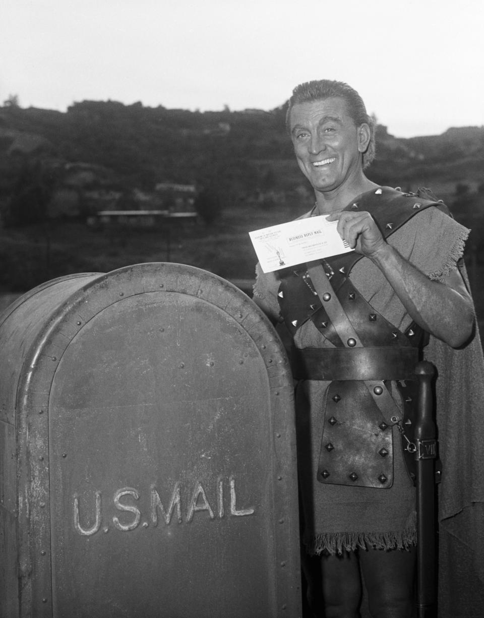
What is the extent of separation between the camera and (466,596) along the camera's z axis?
204 cm

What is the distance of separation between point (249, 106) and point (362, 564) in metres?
5.33

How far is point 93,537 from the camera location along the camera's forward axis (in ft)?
4.78

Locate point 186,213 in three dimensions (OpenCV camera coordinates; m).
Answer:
(-0.50, -0.86, 6.88)

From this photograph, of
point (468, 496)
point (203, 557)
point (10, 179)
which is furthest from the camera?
point (10, 179)

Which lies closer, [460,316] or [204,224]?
[460,316]

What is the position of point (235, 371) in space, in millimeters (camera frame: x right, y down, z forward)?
(-13, 130, 1571)

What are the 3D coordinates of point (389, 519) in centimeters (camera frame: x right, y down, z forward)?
(34, 48, 173)

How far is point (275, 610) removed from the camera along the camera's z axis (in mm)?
1607

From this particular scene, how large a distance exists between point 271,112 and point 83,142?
169 centimetres

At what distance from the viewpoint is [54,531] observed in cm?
143

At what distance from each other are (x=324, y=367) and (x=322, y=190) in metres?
0.45

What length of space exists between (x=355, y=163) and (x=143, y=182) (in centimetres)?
520

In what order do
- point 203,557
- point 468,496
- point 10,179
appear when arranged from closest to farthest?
point 203,557, point 468,496, point 10,179

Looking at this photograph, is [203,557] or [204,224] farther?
[204,224]

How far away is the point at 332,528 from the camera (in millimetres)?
1777

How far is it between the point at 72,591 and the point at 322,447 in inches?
25.3

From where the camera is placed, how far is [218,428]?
5.10 ft

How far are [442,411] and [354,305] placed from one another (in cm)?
40

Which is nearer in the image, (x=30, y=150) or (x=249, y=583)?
(x=249, y=583)

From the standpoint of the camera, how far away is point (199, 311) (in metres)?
1.55

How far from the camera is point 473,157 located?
6777 millimetres

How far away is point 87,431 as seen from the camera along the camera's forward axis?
145cm
